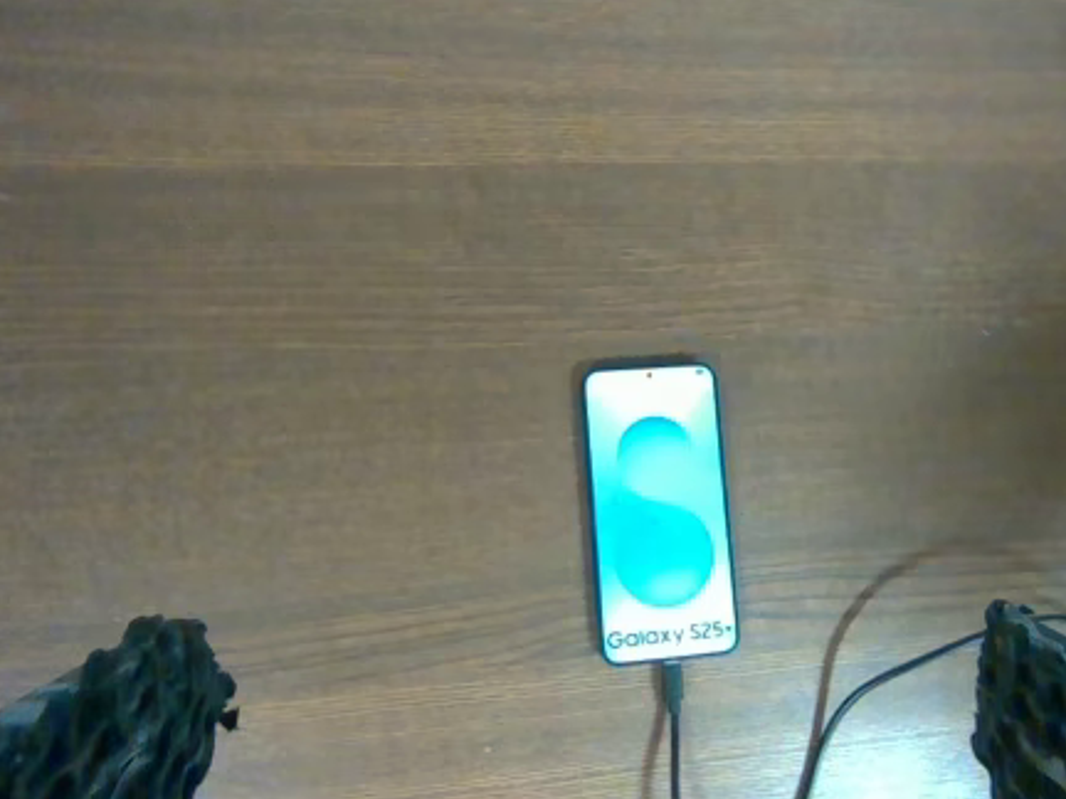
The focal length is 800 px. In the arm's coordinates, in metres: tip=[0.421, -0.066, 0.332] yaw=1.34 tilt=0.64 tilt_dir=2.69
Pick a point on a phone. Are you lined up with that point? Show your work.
Phone: at (647, 403)
Spot straight below the gripper: (497, 544)
Offset right in the picture ≈ 0.079 m
Offset up in the picture ≈ 0.077 m
Picture right, in the arm's axes = (cos(yaw), sin(yaw)) = (cos(1.34), sin(1.34)) = (0.229, 0.973)
Picture up, in the arm's axes = (-sin(yaw), cos(yaw)) = (-0.973, 0.229)
Move = offset right · picture right + offset up · picture up = 0.079 · (0.229, 0.973) + 0.077 · (-0.973, 0.229) = (-0.057, 0.095) m
New position = tip + move = (0.421, -0.066) + (-0.057, 0.095) = (0.364, 0.029) m
Length of the move = √((-0.057)² + 0.095²) = 0.111 m
Lined up (within 0.02 m)? 0.111 ≥ 0.02, so no
